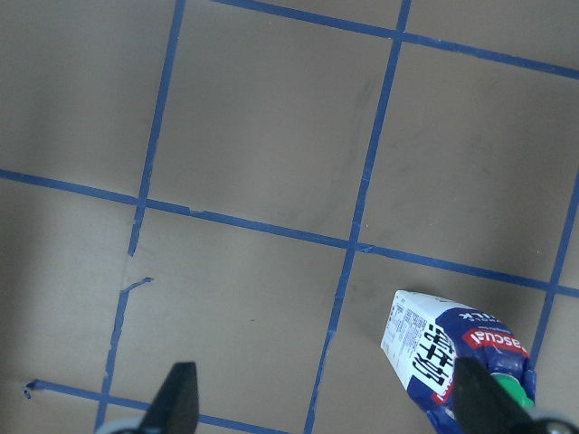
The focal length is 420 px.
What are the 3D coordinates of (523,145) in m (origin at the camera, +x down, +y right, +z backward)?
(-0.081, 0.261, -0.474)

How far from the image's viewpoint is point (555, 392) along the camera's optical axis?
49.6 centimetres

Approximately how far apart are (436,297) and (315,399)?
19.0cm

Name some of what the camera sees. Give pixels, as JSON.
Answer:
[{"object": "carton", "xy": [452, 356]}]

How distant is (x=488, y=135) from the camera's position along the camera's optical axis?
1.551ft

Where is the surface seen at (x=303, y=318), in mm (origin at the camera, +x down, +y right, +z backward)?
(119, 14, -490)

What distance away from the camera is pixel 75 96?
472 millimetres

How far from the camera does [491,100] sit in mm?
470

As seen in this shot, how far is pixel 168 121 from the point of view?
474 millimetres

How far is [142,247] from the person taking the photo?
0.48 meters

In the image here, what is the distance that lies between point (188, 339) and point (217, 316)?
44mm

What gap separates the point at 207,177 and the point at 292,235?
0.384 ft

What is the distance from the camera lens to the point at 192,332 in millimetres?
493

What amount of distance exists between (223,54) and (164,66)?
6.7cm

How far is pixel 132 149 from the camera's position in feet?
1.56
